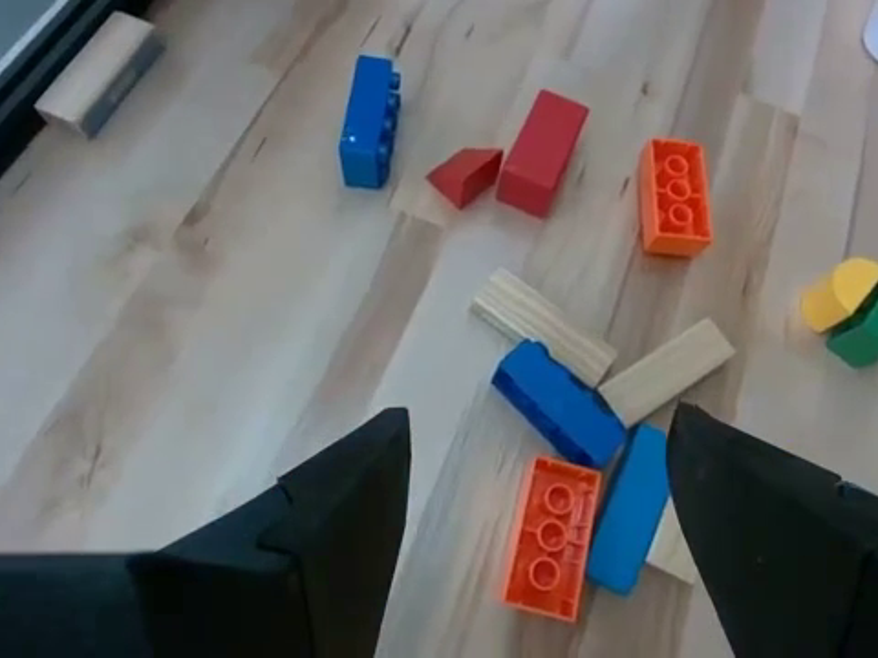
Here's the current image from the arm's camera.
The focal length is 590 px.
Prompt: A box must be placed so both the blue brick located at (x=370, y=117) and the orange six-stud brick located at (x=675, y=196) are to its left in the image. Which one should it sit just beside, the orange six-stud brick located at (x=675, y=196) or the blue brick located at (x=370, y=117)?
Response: The orange six-stud brick

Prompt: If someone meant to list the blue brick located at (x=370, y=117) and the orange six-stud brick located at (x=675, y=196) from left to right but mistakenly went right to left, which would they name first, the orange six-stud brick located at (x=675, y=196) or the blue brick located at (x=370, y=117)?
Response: The orange six-stud brick

